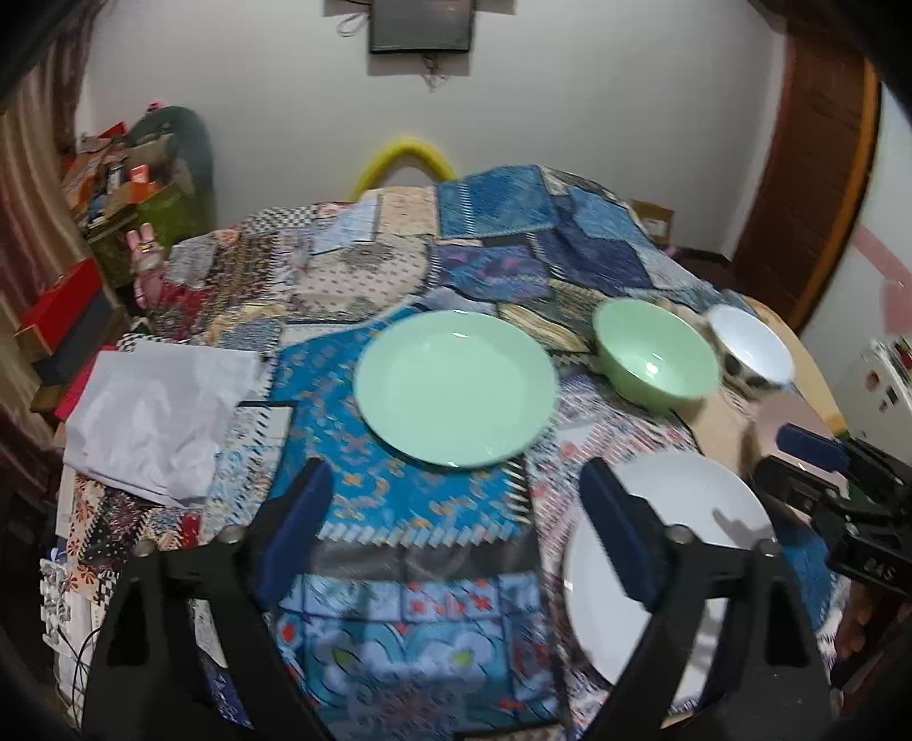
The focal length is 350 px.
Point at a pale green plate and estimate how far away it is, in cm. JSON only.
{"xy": [460, 389], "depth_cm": 32.7}
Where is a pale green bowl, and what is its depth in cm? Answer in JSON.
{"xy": [656, 361], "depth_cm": 34.9}
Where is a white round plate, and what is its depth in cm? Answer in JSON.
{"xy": [688, 489], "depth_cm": 22.3}
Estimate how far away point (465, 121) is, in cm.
122.2
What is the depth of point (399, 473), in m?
0.264
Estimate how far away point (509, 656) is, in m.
0.168
